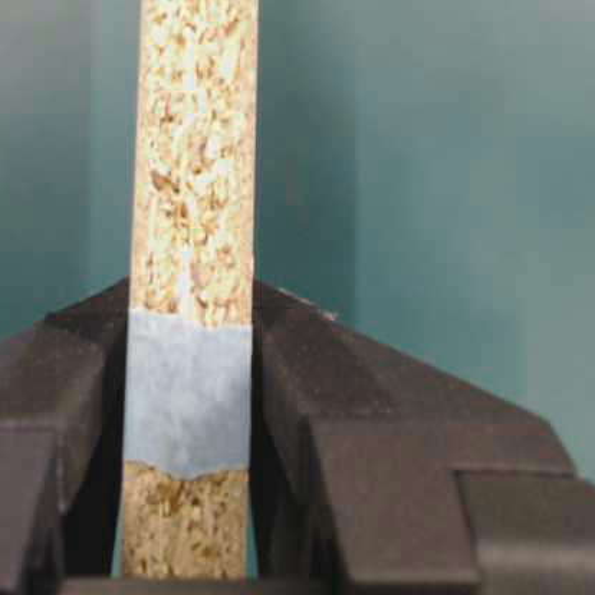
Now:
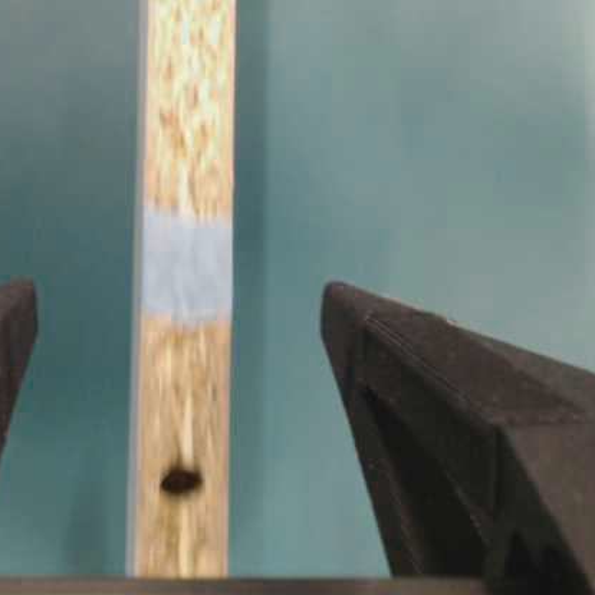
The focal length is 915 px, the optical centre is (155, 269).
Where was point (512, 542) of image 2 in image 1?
on the gripper
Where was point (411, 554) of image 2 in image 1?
on the gripper
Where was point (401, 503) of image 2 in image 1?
on the gripper
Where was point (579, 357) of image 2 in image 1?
out of view
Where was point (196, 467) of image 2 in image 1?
out of view
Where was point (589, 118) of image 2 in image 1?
out of view
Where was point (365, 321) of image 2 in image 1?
on the gripper
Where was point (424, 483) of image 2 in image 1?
on the gripper
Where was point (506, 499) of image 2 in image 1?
on the gripper
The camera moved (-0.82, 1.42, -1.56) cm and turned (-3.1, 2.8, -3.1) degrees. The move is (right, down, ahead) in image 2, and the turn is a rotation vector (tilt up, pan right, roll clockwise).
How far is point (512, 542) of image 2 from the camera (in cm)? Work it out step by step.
Match in image 1: it moves with the camera, so can't triangulate
Estimated depth ~ 7.9 cm
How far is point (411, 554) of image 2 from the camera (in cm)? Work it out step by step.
Match in image 1: it moves with the camera, so can't triangulate
Estimated depth ~ 12.0 cm
